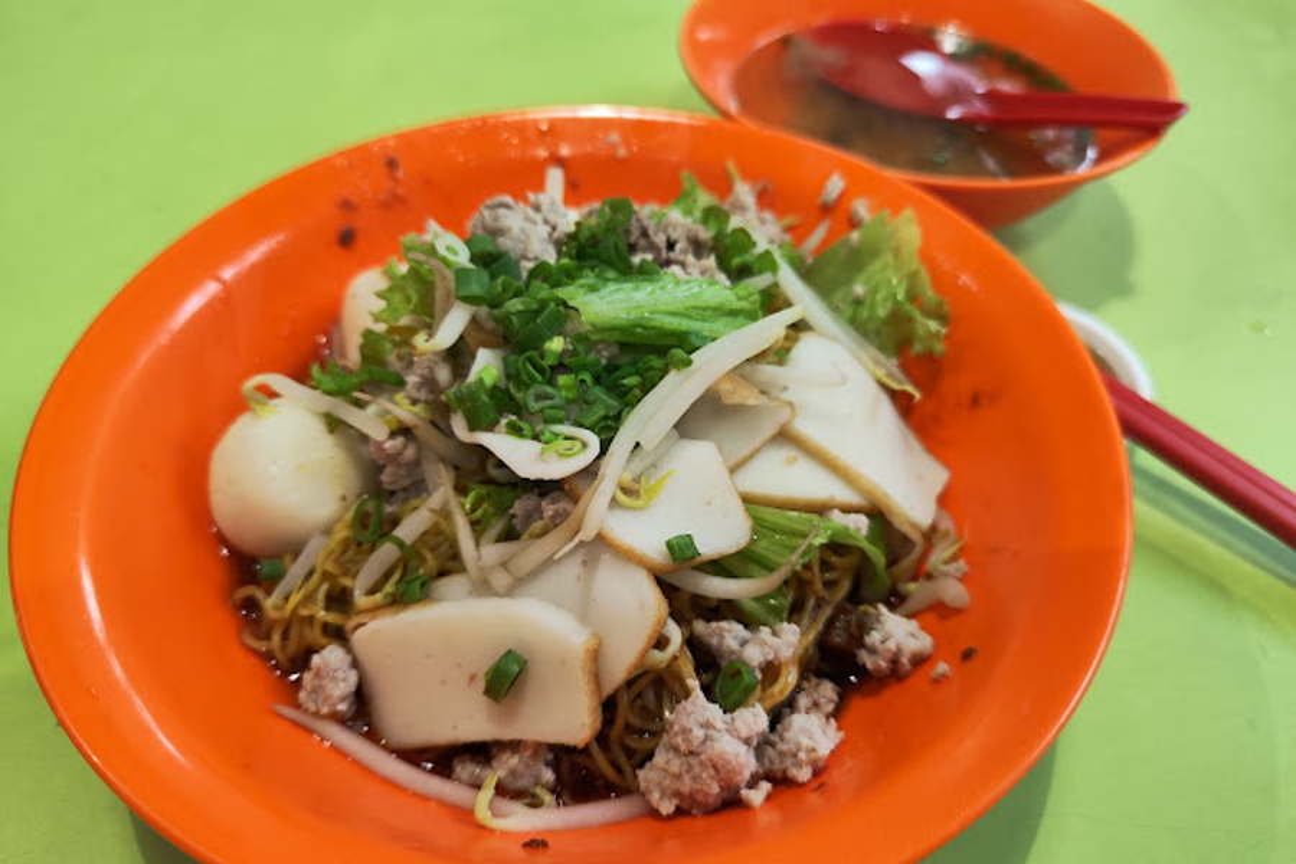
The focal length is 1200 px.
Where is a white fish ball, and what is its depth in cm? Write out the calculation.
Position in the image: (284, 478)
Opposite edges: (212, 514), (362, 439)
Apparent size = sqrt((362 - 212)^2 + (514 - 439)^2) = 168 px
Physical size: about 3.3 cm
Distance from the camera = focal length * physical size / apparent size = 1200 * 3.3 / 168 = 23.6 cm
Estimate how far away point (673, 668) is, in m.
0.216
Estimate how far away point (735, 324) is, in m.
0.234
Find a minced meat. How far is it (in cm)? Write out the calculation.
Position in the image: (703, 756)
Opposite edges: (653, 805), (759, 706)
Apparent size = sqrt((759 - 653)^2 + (805 - 706)^2) = 145 px
Physical size: about 2.5 cm
Distance from the camera = focal length * physical size / apparent size = 1200 * 2.5 / 145 = 20.7 cm
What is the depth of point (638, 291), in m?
0.231
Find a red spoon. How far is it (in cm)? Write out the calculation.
Position in the image: (954, 82)
Opposite edges: (795, 48), (1167, 126)
Apparent size = sqrt((1167 - 795)^2 + (126 - 48)^2) = 380 px
Physical size: about 10.7 cm
Distance from the camera = focal length * physical size / apparent size = 1200 * 10.7 / 380 = 33.8 cm
